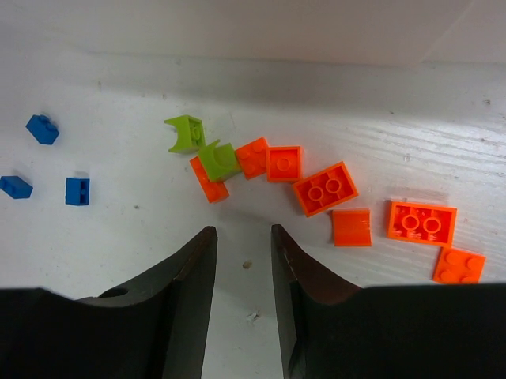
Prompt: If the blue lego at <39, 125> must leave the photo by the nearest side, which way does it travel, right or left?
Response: Left.

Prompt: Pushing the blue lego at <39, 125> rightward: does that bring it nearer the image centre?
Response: Yes.

